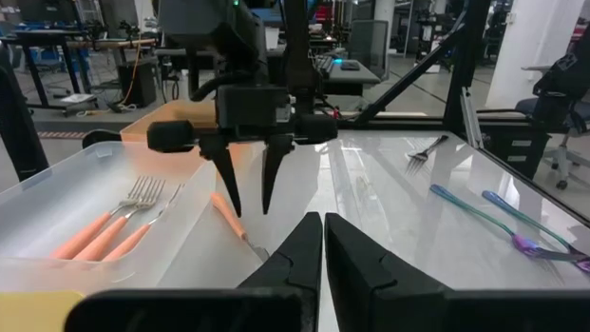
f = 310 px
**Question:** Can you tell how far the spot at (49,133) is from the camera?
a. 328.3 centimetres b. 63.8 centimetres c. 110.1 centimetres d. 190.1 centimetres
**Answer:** a

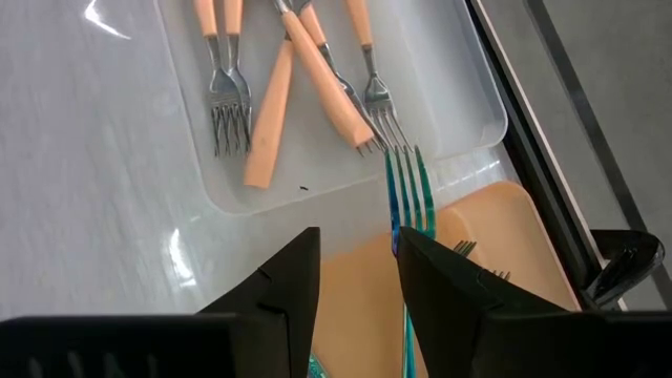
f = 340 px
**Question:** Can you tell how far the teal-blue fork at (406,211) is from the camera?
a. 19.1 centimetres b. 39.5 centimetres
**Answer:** a

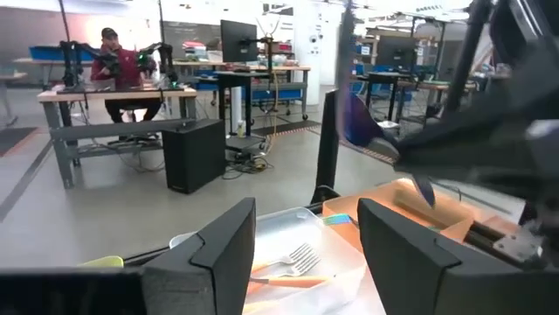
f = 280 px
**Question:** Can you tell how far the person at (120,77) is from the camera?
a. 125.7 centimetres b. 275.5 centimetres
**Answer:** b

